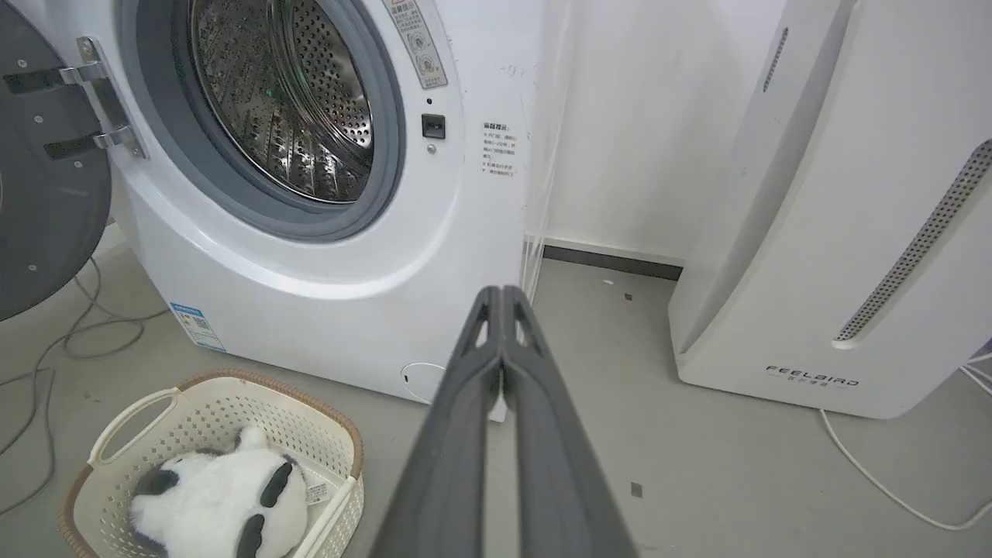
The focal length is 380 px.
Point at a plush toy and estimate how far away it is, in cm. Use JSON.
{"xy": [218, 502], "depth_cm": 41.8}
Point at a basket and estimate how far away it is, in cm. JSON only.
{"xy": [229, 400], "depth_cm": 55.1}
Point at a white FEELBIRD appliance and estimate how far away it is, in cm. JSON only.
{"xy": [831, 311], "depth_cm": 52.9}
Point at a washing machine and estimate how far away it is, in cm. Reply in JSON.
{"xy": [218, 107], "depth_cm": 52.5}
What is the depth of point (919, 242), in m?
0.444
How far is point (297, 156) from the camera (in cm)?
59.3
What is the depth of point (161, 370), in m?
0.708
